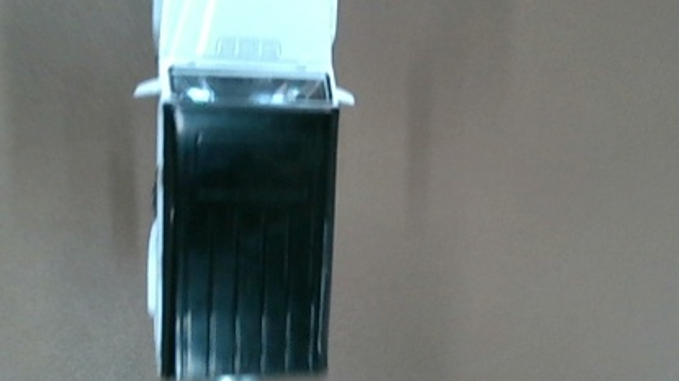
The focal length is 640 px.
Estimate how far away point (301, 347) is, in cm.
14.8
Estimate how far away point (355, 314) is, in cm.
21.9
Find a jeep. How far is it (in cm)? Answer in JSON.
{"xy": [249, 187], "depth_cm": 14.1}
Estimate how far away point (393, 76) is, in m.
0.21
